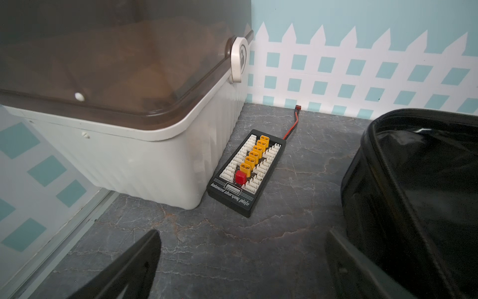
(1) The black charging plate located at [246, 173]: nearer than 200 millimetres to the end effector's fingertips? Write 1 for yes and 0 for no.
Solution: 1
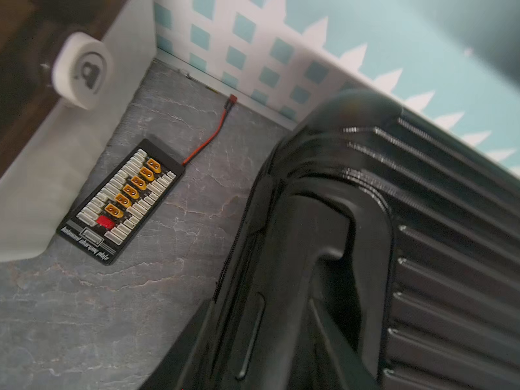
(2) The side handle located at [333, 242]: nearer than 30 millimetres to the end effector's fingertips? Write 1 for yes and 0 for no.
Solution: 0
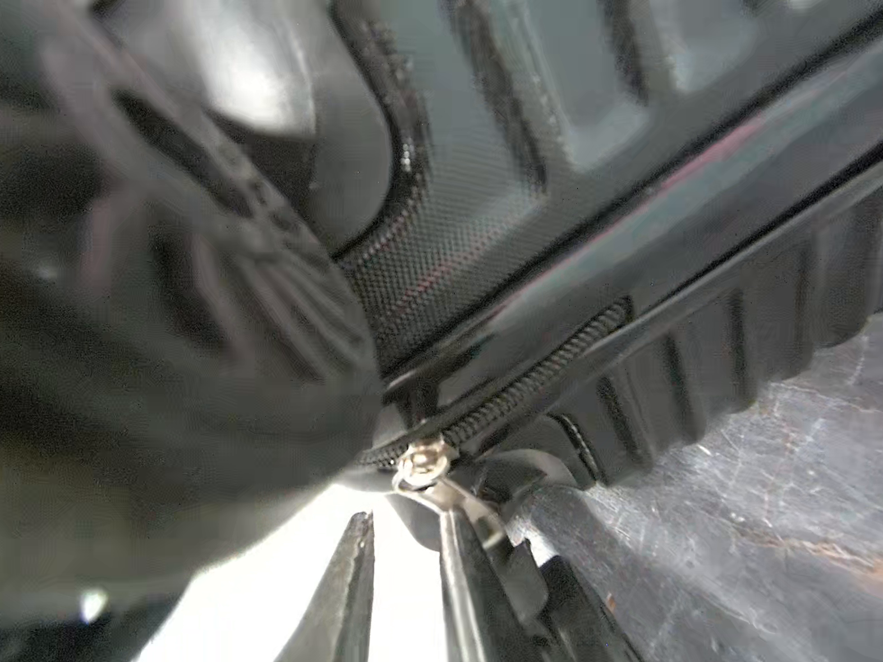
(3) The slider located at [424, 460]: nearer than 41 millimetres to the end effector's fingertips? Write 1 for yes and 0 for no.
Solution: 1
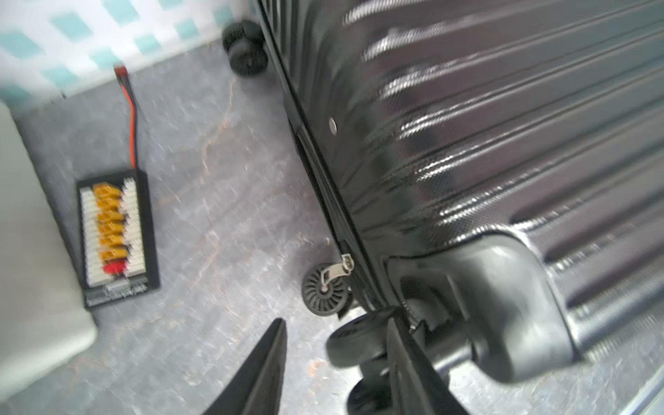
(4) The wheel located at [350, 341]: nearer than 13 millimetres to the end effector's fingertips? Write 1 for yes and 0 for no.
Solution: 0
